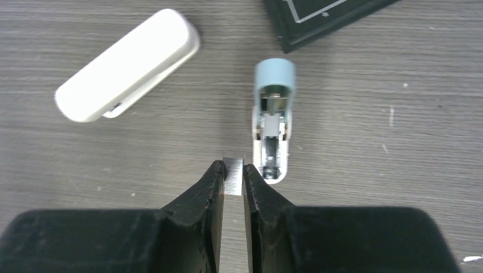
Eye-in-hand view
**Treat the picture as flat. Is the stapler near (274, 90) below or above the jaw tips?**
The stapler near (274, 90) appears above the jaw tips in the picture.

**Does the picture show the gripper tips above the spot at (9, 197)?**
Yes.

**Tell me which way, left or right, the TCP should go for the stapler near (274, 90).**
Right, judging by the image.

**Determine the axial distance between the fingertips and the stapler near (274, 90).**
Roughly 2.3 centimetres ahead of the tips.

